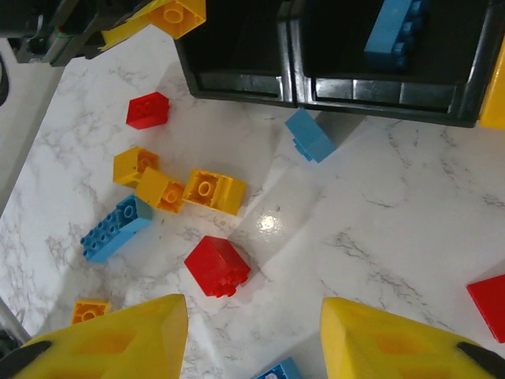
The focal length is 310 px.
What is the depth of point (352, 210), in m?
0.23
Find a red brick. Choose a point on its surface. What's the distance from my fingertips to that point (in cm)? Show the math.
Where the fingertips would meet: at (254, 312), depth ≈ 9.3 cm
Red brick: at (217, 266), depth ≈ 24.6 cm
Forward = object depth − fingertip depth = 24.6 − 9.3 = 15.3 cm
Right of the fingertips ≈ -2.8 cm
Down from the fingertips ≈ 2.3 cm
Distance = √(forward² + right² + down²) = √(15.3² + (-2.8)² + 2.3²) = 15.7 cm
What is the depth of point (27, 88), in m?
0.55
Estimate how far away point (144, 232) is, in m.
0.34
